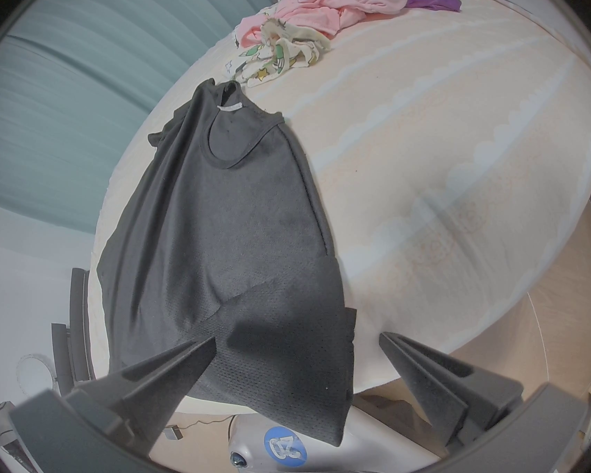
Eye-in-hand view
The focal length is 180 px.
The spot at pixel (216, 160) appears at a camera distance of 180 millimeters.
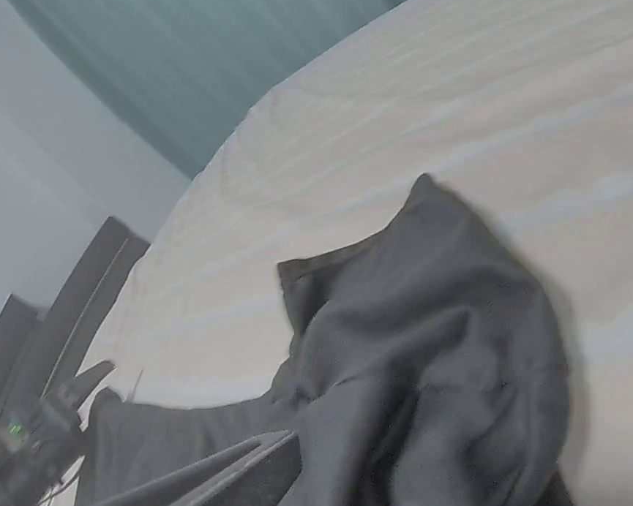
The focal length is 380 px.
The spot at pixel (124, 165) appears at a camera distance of 2263 millimeters.
